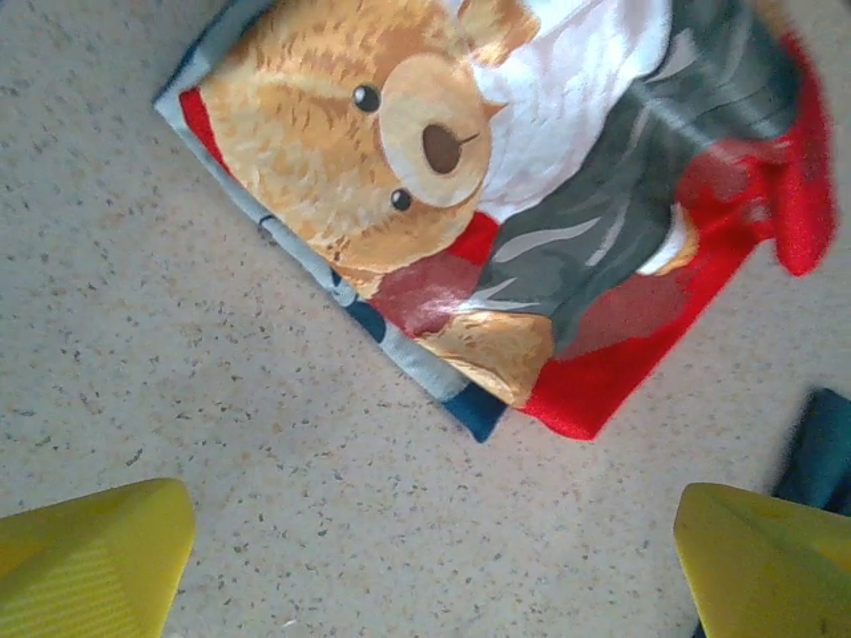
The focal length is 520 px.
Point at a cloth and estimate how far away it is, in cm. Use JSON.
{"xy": [488, 200], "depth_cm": 20.3}
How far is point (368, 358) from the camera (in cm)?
24.5
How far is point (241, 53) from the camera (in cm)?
16.5
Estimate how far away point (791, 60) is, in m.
0.184
